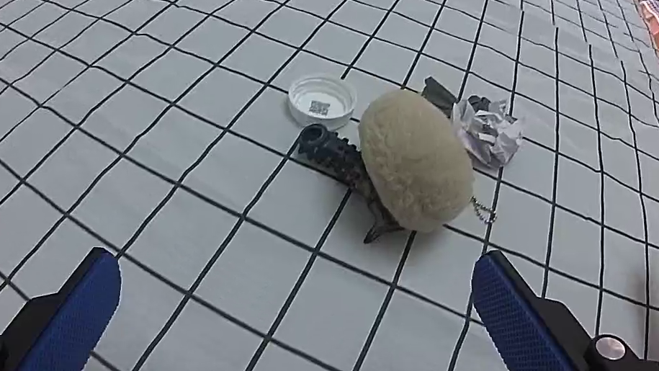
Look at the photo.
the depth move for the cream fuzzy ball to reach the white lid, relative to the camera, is farther
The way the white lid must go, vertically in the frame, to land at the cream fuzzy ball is down.
